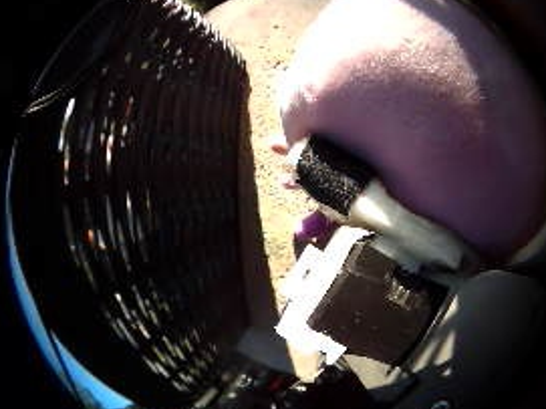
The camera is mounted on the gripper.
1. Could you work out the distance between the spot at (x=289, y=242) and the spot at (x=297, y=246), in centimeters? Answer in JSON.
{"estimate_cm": 0.7}
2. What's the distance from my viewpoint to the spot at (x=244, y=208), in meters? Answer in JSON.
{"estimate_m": 0.121}
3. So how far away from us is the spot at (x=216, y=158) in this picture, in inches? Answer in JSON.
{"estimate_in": 3.6}
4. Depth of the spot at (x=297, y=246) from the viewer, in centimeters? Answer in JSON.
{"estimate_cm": 10.6}
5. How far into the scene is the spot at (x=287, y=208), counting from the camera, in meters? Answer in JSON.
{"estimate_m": 0.104}
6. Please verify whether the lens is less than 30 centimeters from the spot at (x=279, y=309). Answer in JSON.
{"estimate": true}
